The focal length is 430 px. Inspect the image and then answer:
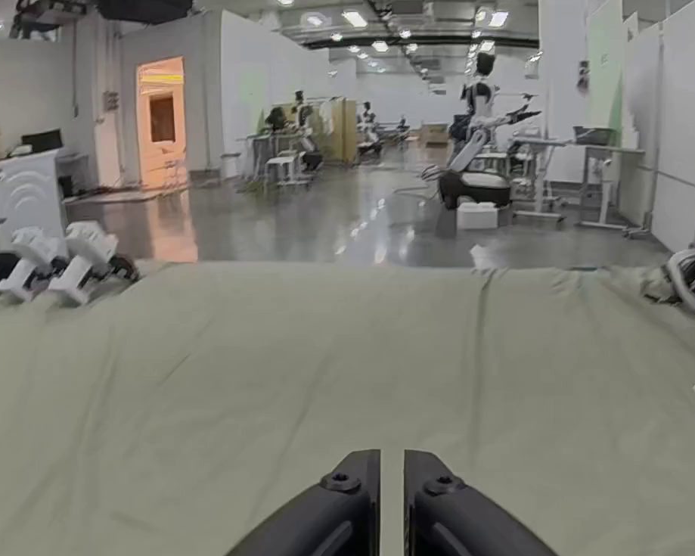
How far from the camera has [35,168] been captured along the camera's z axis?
2.231m

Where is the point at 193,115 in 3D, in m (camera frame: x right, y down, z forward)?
(-2.690, -2.764, 6.809)

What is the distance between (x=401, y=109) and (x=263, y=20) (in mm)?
3120

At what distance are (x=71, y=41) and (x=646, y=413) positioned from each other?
8.993 metres

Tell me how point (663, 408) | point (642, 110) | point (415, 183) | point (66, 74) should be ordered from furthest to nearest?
point (66, 74) → point (415, 183) → point (642, 110) → point (663, 408)

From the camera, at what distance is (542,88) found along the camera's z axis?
5.064 m

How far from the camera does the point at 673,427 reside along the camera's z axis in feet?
1.298

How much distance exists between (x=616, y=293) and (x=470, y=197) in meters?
3.277

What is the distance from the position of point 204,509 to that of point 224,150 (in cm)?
708.3

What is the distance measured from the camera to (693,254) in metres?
0.735

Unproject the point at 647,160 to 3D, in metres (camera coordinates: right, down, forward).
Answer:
(2.466, -0.990, 2.900)

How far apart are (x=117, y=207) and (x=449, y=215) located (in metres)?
4.616

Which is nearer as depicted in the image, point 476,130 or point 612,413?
point 612,413

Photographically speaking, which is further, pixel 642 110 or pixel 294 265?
pixel 642 110

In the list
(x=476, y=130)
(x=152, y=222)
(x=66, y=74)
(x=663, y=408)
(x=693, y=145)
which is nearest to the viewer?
(x=663, y=408)

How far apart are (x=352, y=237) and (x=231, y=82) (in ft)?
15.792

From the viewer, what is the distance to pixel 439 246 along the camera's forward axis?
3018 millimetres

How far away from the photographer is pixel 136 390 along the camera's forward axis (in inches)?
21.73

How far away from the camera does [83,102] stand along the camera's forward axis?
20.755 ft

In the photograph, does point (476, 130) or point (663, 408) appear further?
point (476, 130)

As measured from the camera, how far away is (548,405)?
478mm

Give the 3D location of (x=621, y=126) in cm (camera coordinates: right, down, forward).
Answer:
(230.9, -131.2, 302.8)

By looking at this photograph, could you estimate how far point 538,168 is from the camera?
3.760m
